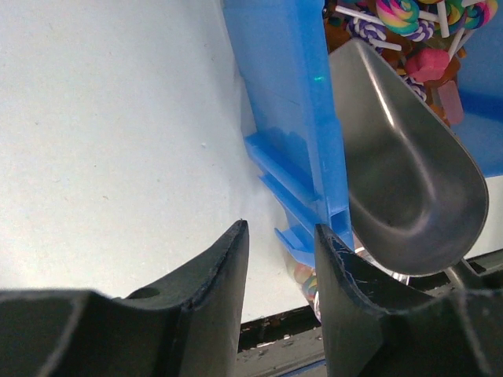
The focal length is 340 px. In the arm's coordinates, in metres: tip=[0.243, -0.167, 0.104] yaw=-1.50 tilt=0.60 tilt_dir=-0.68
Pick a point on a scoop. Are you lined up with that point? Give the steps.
Scoop: pixel (416, 178)
Spot straight below the gripper: (219, 157)
Error right in the image: about 0.106 m
Error up in the image: about -0.007 m
Image right, in the arm's axes = (cos(yaw), sin(yaw)) = (cos(-1.50), sin(-1.50)) = (0.071, -0.997)
Image up, in the arm's axes = (-sin(yaw), cos(yaw)) = (0.997, 0.071)
Move = error right * image right + error up * image up = 0.106 * (0.071, -0.997) + (-0.007) * (0.997, 0.071) = (0.001, -0.106) m
Target = tip + move = (0.243, -0.167) + (0.001, -0.106) = (0.244, -0.273) m
Distance to move = sqrt(0.001^2 + (-0.106)^2) = 0.106 m
Lined up (within 0.02 m)? 0.106 >= 0.02, so no
